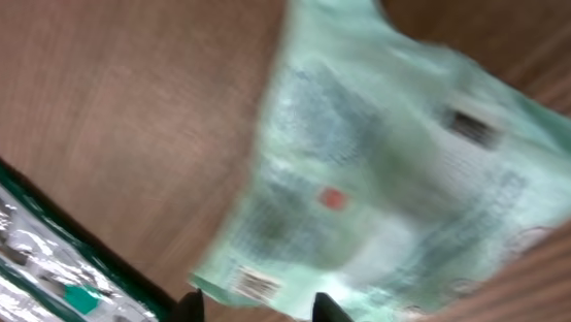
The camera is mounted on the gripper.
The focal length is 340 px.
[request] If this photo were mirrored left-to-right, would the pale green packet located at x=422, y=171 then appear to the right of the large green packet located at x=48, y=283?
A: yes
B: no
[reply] B
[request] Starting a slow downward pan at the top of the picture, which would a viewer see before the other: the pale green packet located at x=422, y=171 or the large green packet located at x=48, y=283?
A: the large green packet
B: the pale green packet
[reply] B
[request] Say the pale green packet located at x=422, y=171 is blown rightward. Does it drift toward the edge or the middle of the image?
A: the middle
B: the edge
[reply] B
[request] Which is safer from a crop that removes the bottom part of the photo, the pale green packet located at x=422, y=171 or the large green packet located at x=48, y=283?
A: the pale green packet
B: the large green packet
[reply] A
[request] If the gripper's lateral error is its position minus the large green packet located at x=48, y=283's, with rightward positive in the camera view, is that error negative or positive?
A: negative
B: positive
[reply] B
